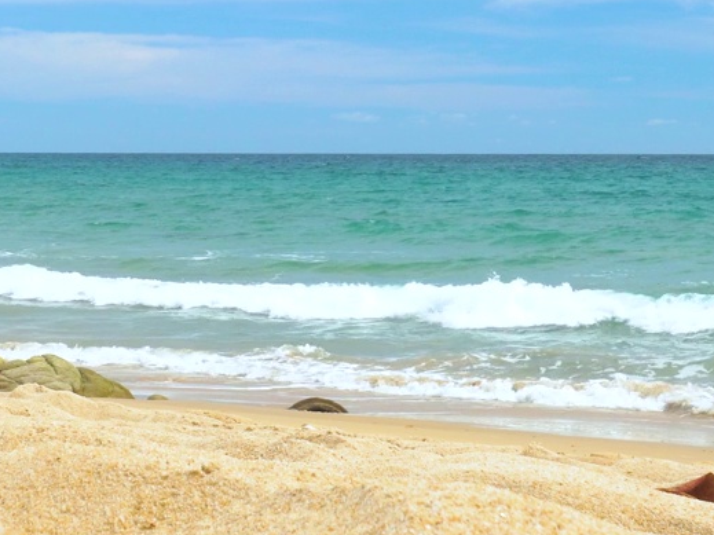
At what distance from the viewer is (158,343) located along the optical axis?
12721mm

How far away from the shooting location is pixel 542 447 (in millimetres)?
7592

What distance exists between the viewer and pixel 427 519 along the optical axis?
3636mm

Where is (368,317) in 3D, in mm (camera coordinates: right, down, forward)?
(122, 600, 15034)

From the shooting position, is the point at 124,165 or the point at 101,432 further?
the point at 124,165

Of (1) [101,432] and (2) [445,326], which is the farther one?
(2) [445,326]

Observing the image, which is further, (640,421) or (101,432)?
(640,421)

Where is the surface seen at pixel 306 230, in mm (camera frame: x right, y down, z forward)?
(-1107, -800, 26336)

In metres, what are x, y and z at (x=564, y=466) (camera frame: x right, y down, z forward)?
(0.96, 0.93, 5.87)

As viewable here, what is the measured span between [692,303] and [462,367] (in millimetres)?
4718

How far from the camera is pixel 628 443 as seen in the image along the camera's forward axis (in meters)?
8.51

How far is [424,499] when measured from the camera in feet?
12.5

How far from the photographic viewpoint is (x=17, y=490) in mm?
4210

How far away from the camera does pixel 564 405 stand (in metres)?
10.1

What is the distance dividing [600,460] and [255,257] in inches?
548

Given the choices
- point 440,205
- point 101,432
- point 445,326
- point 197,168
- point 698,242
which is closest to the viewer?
point 101,432

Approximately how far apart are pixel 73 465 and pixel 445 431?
4.65 meters

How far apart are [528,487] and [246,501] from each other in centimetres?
129

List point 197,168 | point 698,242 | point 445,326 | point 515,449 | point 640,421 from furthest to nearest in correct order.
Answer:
1. point 197,168
2. point 698,242
3. point 445,326
4. point 640,421
5. point 515,449

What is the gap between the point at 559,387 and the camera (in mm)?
10571

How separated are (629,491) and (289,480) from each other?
145 cm

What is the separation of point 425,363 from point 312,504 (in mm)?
7640

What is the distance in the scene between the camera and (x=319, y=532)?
376 centimetres
